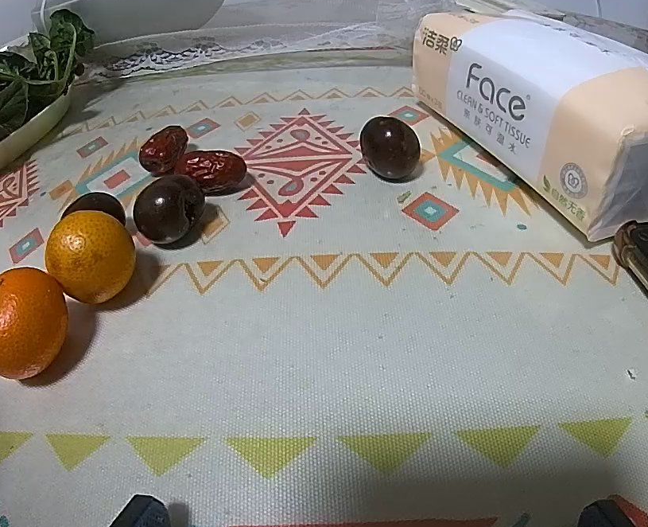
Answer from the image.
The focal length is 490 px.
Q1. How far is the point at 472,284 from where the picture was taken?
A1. 6.3 in

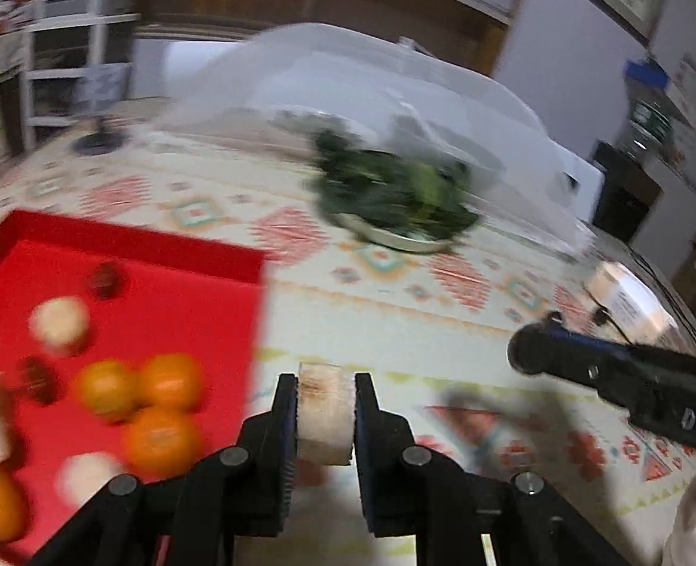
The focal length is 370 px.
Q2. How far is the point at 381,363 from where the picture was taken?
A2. 10.2 in

